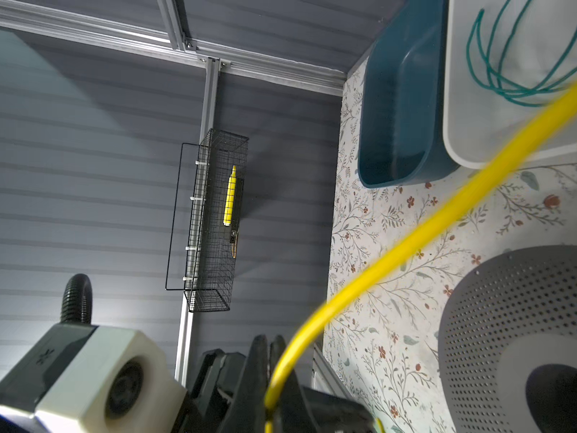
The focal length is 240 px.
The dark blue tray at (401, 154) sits 42.1 cm from the gripper's fingertips.
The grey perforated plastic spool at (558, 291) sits 20.5 cm from the gripper's fingertips.
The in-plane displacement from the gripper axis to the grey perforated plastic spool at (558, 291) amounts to 19.4 cm right and 3.0 cm down.
